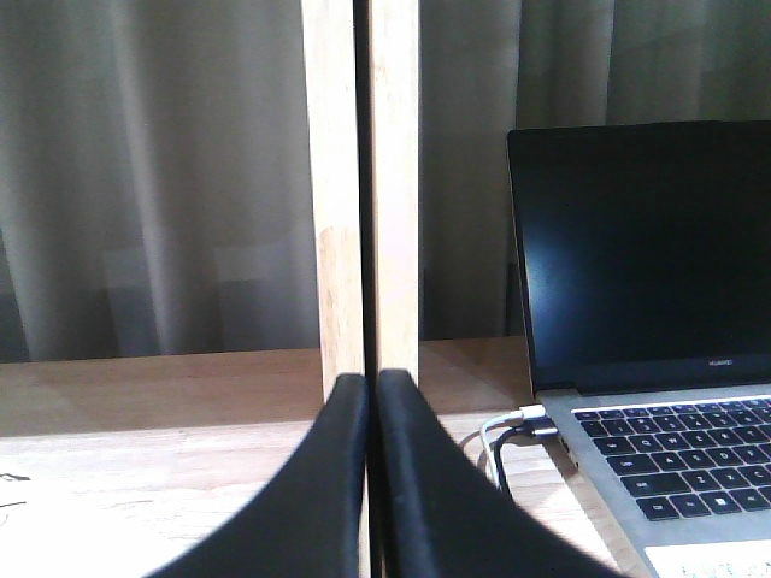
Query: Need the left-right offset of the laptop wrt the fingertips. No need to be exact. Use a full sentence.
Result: Seen from the wrist camera, the laptop is offset from the fingertips by 22 cm right.
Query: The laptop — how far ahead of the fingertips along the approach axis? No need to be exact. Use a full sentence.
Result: To be level with the laptop, the gripper must still advance 35 cm.
